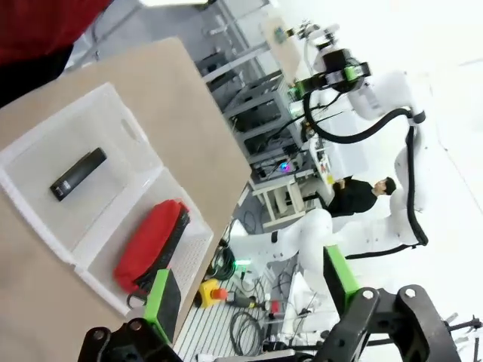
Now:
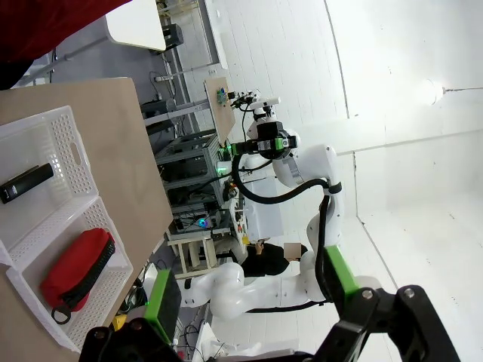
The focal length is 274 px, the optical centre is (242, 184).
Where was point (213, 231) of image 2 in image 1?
[296, 175]
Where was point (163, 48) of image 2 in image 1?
[204, 1]
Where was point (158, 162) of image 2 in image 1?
[230, 115]
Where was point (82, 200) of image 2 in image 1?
[146, 175]
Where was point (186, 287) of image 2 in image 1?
[273, 241]
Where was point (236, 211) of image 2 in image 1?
[317, 151]
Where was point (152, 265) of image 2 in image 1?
[236, 221]
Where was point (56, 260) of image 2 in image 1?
[128, 242]
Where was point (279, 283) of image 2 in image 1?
[370, 227]
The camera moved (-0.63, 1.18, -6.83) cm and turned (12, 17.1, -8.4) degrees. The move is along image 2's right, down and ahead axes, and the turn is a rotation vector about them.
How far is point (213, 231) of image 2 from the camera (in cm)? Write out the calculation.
Match in image 1: (296, 175)
Lens distortion: small
With the camera's turn undone = (296, 175) rotated by (-12, -17.1, 8.4) degrees = (210, 235)
Disparity in y = 235 − 231 = 4 px, too small to triangulate
Depth by eye ≈ 288.5 cm
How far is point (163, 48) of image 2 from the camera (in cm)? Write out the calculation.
Match in image 1: (204, 1)
Lens distortion: too large to triangulate
Depth by eye ≈ 125.7 cm
